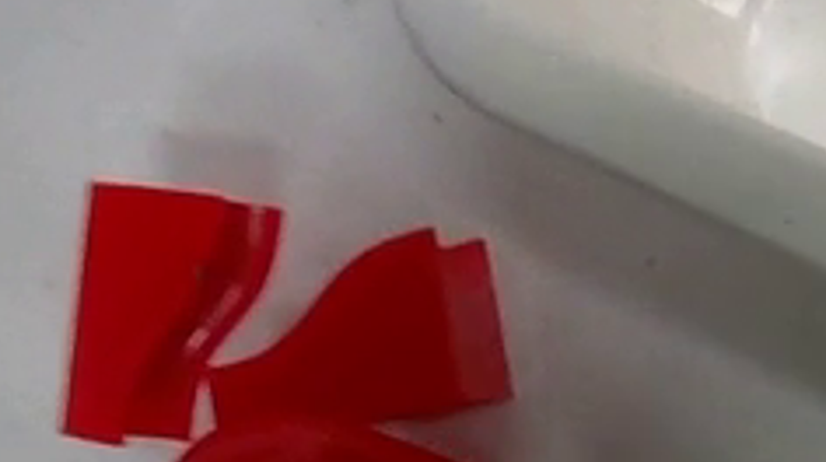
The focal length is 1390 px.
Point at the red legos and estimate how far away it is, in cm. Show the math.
Pixel: (372, 330)
Opposite edges: (258, 350), (497, 313)
Size in the image = √((497 − 258)² + (350 − 313)²) = 242 px
True size ≈ 2.7 cm
Depth = focal length × true size ÷ size in the image = 1390 × 2.7 ÷ 242 = 15.5 cm
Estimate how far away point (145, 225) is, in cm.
16.3
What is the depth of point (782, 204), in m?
0.085
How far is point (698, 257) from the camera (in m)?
0.150
